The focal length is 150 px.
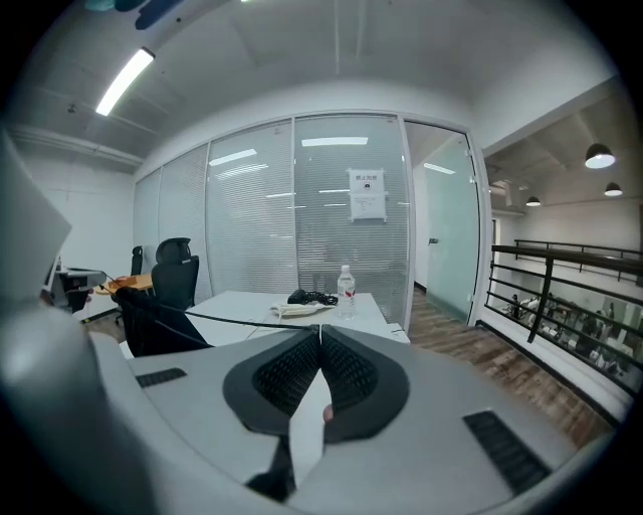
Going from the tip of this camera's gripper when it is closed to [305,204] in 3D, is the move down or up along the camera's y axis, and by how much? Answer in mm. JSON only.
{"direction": "up", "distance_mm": 499}

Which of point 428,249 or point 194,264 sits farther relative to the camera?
point 428,249

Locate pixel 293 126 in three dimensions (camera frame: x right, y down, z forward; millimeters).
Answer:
(-288, -1301, 1269)

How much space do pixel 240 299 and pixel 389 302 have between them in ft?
4.22

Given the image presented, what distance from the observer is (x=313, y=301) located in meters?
0.73

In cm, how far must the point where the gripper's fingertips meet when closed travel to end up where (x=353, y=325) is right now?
51.5

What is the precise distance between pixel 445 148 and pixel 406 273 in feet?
4.97

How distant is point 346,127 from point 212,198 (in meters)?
1.61

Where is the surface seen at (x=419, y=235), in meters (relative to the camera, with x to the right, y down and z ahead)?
(1.560, -0.280, 2.175)

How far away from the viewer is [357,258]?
1355 mm

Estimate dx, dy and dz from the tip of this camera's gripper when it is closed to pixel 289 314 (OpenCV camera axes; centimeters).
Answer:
(-13.1, 20.9, 51.1)

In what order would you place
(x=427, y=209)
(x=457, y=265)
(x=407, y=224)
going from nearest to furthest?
(x=407, y=224)
(x=457, y=265)
(x=427, y=209)

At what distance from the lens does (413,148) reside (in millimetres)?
1317

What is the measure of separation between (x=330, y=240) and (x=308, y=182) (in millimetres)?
576

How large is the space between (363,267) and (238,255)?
1257mm

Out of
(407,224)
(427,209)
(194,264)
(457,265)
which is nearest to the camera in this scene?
(194,264)

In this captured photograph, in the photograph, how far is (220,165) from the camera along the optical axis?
4.566 feet

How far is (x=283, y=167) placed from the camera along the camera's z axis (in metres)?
1.33

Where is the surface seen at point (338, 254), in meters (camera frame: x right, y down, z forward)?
(0.146, 0.014, 1.367)

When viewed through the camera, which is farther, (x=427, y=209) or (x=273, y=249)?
(x=427, y=209)

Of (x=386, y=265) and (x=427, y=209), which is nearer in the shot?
(x=386, y=265)

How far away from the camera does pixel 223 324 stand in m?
0.55

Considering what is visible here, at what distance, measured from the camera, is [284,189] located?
1.35 m

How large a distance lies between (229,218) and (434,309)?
9.691 feet

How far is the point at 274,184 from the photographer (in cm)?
135.3

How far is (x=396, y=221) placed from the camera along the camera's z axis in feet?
4.23

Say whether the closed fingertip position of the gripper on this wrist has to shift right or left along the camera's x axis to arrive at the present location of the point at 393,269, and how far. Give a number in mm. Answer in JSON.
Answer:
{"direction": "right", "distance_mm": 674}
